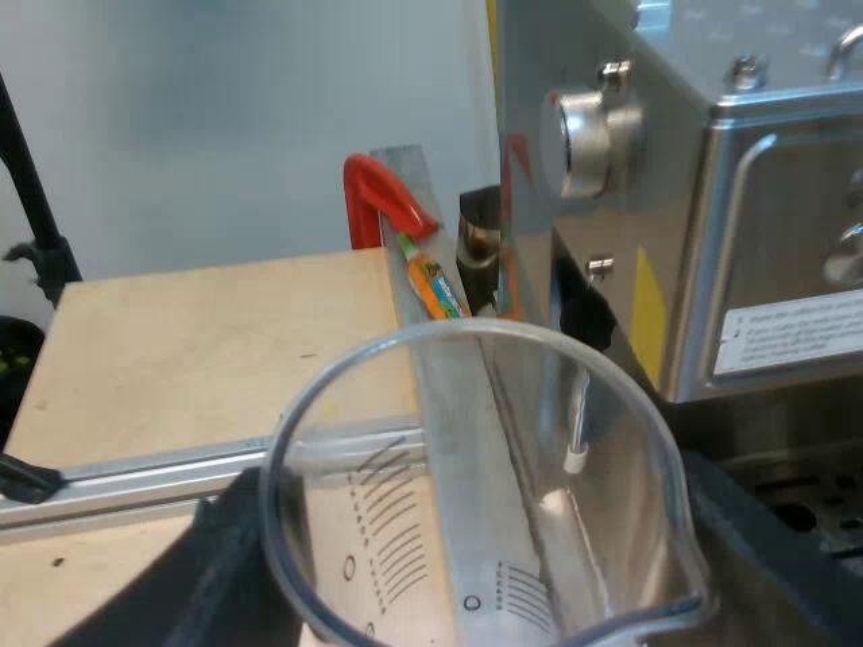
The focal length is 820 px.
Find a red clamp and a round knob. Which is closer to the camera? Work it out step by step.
Red clamp: pixel (375, 192), depth: about 67.1 cm
Round knob: pixel (576, 142), depth: about 27.2 cm
Comparison: 27.2 < 67.1
Closer to the camera: round knob
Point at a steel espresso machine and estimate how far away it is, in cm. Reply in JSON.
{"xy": [681, 135], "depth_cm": 21.5}
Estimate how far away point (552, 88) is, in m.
0.334
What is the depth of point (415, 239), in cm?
63.5
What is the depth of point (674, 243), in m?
0.230
